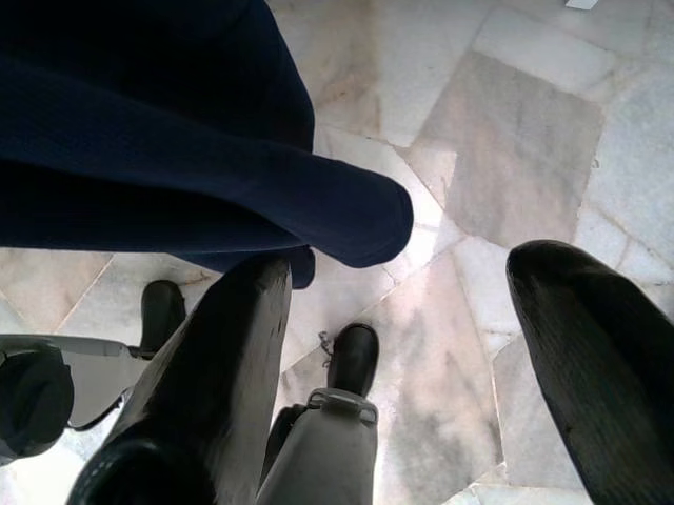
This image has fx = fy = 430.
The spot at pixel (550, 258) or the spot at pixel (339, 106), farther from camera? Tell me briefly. The farther one is the spot at pixel (339, 106).
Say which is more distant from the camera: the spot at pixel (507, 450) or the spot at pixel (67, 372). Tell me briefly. The farther one is the spot at pixel (507, 450).
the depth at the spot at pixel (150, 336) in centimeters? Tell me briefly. Approximately 62.5 centimetres.
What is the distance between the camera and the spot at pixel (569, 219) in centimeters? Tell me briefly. That's 64.8 centimetres.
